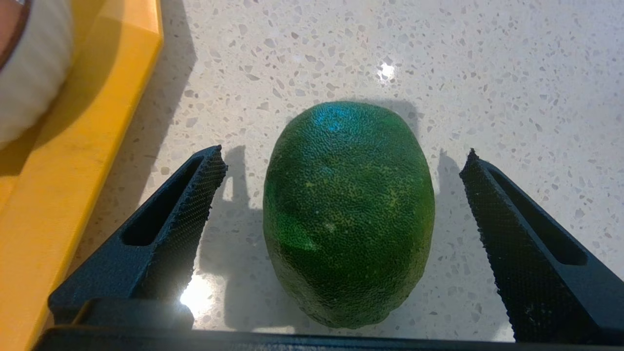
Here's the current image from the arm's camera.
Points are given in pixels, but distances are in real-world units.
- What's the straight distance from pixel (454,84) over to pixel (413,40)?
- roughly 3.3 cm
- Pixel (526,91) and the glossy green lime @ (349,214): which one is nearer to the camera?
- the glossy green lime @ (349,214)
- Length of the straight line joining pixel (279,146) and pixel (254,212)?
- roughly 4.9 cm
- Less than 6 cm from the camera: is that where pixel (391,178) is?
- no
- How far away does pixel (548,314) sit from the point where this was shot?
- roughly 7.2 cm
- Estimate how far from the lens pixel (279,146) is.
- roughly 11.5 cm
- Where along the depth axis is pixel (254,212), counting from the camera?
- roughly 15.1 cm
